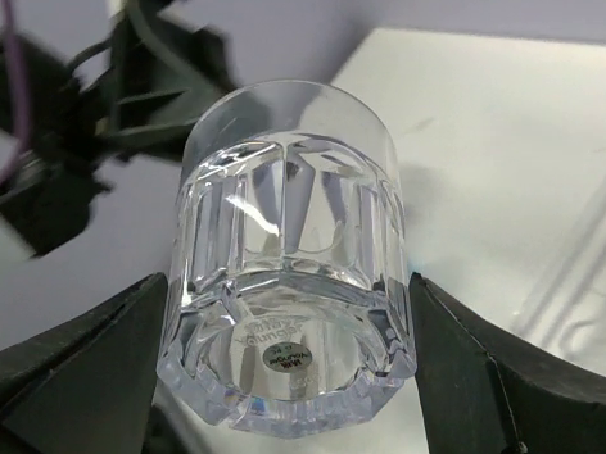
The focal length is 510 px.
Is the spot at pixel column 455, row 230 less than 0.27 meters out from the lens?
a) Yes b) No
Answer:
b) No
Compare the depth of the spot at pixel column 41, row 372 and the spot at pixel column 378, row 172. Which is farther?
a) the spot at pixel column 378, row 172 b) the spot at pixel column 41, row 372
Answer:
a) the spot at pixel column 378, row 172
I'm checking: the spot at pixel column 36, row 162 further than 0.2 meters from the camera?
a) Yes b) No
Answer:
a) Yes
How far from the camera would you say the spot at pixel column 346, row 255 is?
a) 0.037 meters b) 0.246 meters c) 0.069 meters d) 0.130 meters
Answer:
d) 0.130 meters
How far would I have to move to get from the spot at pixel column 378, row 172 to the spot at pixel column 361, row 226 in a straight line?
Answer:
0.020 meters
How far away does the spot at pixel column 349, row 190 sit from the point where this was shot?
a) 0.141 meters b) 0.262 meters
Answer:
a) 0.141 meters
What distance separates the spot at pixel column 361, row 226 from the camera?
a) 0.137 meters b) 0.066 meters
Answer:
a) 0.137 meters
